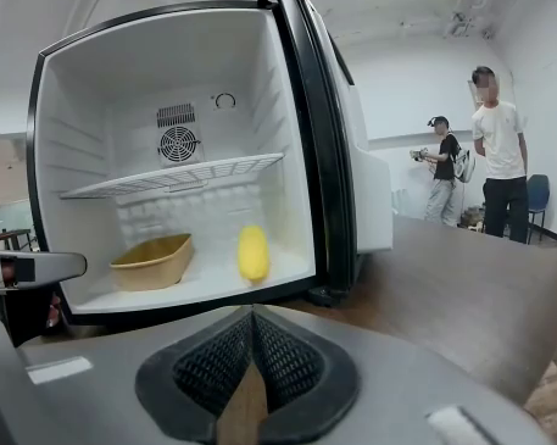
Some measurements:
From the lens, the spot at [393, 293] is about 26.0 cm away.
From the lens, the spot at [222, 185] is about 40.4 cm away.
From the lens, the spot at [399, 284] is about 27.7 cm away.
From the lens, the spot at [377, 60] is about 214.5 cm away.
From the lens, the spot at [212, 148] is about 37.7 cm away.
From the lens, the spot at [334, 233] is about 22.7 cm away.
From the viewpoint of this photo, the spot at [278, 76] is 21.4 cm away.
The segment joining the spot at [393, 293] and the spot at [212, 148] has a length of 44.4 cm.
